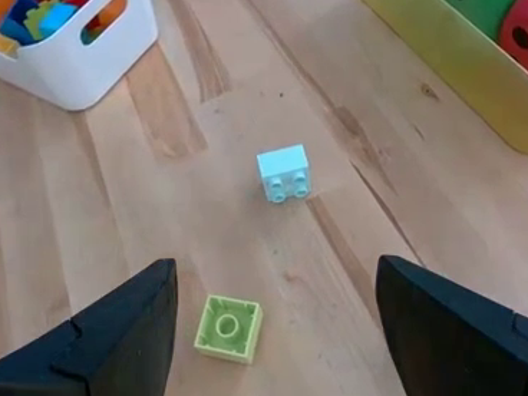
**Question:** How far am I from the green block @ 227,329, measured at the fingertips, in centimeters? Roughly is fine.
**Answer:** Roughly 18 cm

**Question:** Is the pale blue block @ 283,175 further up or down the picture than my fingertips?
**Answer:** Up

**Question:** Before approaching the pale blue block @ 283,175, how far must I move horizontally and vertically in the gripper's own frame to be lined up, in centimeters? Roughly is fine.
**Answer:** 2 cm right, then 4 cm down

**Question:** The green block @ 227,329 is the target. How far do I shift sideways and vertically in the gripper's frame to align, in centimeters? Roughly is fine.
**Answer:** 2 cm left, then 11 cm down

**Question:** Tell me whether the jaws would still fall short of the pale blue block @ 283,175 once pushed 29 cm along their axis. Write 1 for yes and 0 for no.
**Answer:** 0

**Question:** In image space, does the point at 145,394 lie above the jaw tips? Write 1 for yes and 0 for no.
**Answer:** 0

